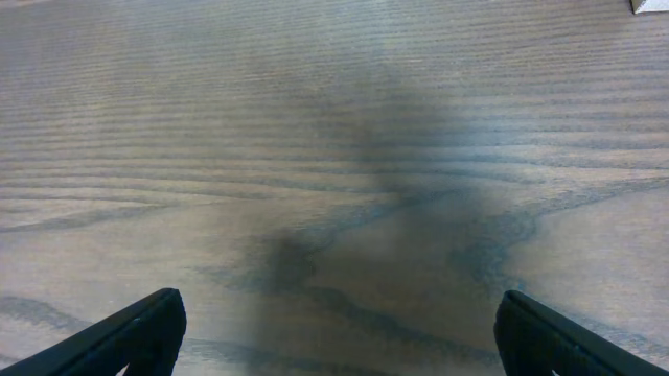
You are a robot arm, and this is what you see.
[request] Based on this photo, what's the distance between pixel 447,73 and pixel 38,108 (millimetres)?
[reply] approximately 271 mm
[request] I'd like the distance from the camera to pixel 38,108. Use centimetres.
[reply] approximately 23.2 cm
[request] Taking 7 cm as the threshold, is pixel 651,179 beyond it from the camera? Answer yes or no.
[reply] yes
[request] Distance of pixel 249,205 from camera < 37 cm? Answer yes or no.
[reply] yes
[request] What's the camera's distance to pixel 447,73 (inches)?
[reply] approximately 7.3 in
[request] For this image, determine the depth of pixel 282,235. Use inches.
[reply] approximately 6.7 in
